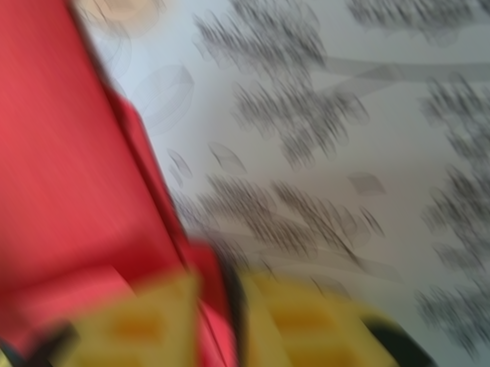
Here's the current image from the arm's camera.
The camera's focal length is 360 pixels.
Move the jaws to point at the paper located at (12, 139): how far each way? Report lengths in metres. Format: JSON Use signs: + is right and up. {"right_m": -0.059, "up_m": 0.031}
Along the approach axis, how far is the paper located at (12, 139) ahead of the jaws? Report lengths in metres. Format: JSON {"value_m": 0.023}
